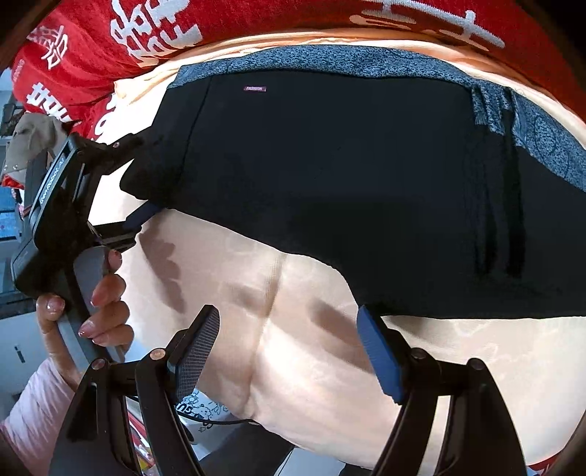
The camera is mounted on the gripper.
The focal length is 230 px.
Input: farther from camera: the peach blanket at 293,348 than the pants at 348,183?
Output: yes
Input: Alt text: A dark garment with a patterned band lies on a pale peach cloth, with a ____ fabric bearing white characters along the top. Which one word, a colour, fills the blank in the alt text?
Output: Red
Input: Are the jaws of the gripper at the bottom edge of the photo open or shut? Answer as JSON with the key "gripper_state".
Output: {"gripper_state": "open"}
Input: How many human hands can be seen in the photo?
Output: One human hand is visible.
